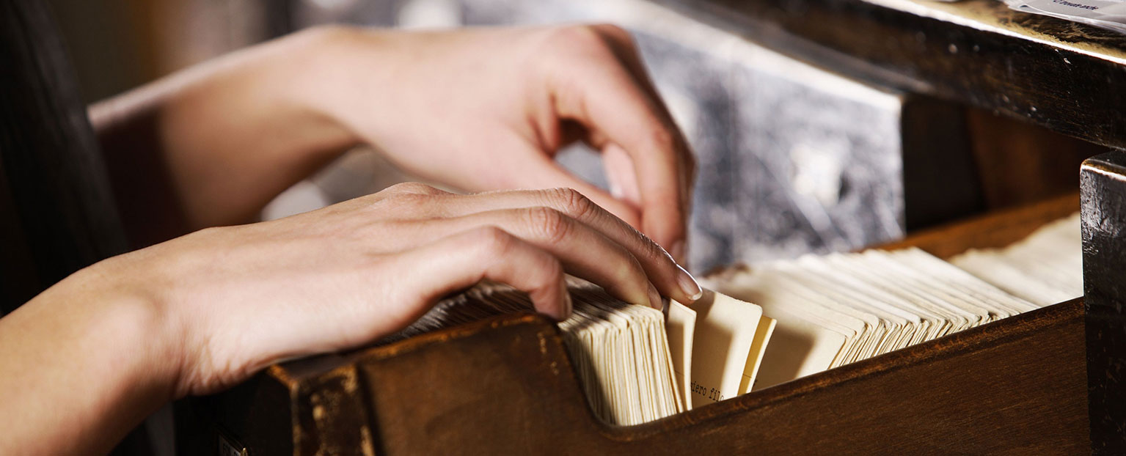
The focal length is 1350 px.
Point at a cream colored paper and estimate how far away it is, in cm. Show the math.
Position in the image: (721, 346)
Opposite edges: (708, 403), (730, 298)
Size in the image = √((730 - 708)² + (403 - 298)²) = 107 px
Physical size ≈ 3.6 cm
Depth = focal length × physical size / size in the image = 1350 × 3.6 / 107 = 45.4 cm
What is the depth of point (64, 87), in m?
0.66
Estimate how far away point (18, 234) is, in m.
0.65
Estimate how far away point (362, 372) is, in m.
0.38
